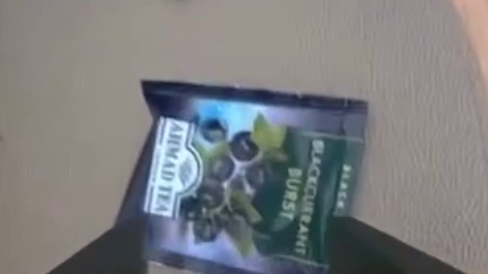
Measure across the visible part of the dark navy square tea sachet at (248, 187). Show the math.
Actual span ≈ 7.3 cm
Edge pixels: (135, 168), (350, 205)
Span in the image = √((350 − 135)² + (205 − 168)²) = 218 px
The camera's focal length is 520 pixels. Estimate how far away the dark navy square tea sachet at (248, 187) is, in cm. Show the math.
Distance = focal length × actual span ÷ span in the image = 520 × 7.3 ÷ 218 = 17.4 cm
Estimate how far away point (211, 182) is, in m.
0.172
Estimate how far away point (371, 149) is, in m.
0.167
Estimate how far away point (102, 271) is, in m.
0.077
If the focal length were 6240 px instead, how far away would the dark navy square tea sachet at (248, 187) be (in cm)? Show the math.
Distance = focal length × actual span ÷ span in the image = 6240 × 7.3 ÷ 218 = 209.0 cm
